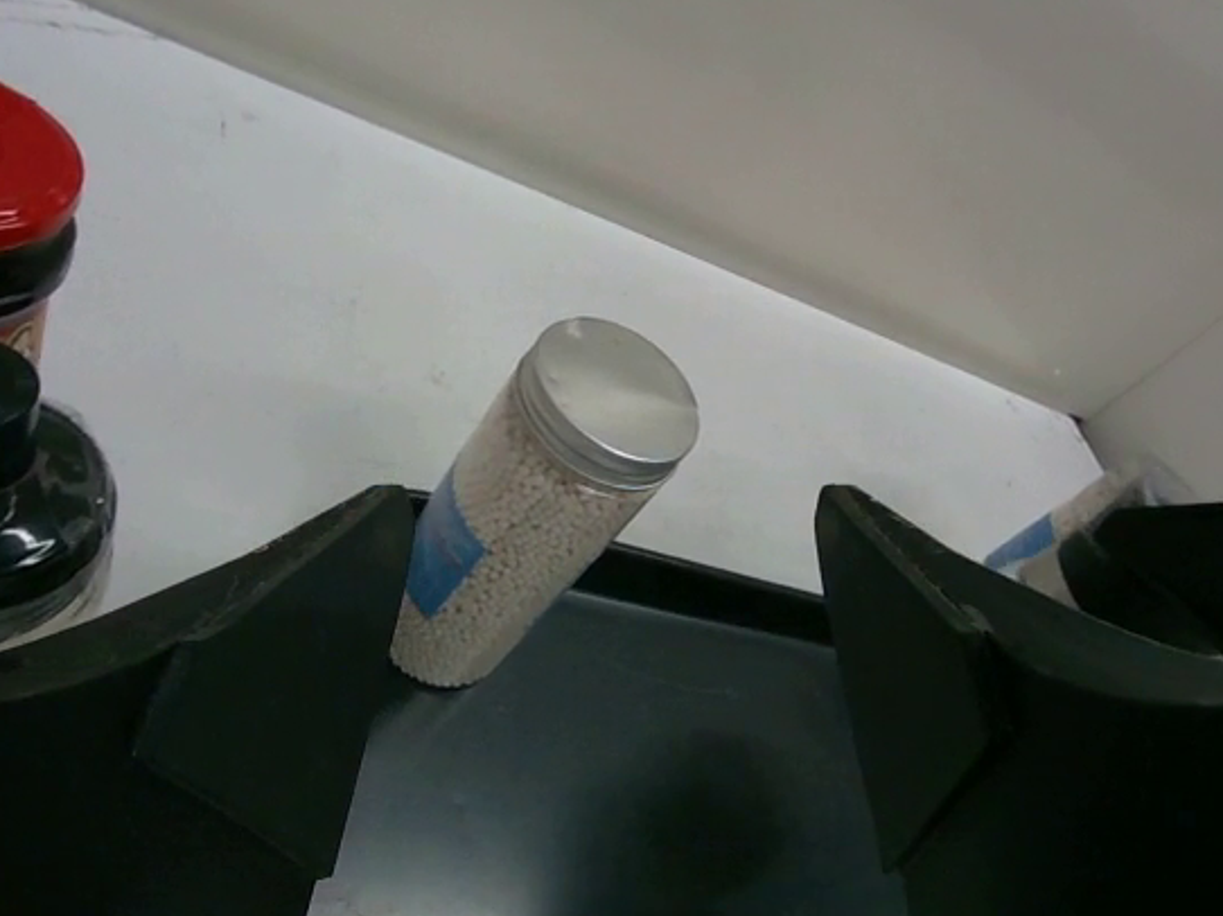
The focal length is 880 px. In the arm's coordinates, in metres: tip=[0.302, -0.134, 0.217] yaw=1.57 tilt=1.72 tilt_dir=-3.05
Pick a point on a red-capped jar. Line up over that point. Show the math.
Red-capped jar: pixel (5, 159)
Spot straight below the gripper: (266, 901)
Offset right in the picture: about -0.140 m
Offset up in the picture: about 0.105 m
Picture right, in the arm's axes = (cos(yaw), sin(yaw)) = (cos(1.57), sin(1.57)) = (0.001, 1.000)
Picture up, in the arm's axes = (-sin(yaw), cos(yaw)) = (-1.000, 0.001)
Move = offset right * picture right + offset up * picture up = -0.140 * (0.001, 1.000) + 0.105 * (-1.000, 0.001) = (-0.105, -0.140) m
Goal = tip + move = (0.302, -0.134) + (-0.105, -0.140) = (0.197, -0.274) m
Length of the move = sqrt((-0.105)^2 + (-0.140)^2) = 0.175 m
Lined up before moving (within 0.02 m)? 0.175 >= 0.02, so no
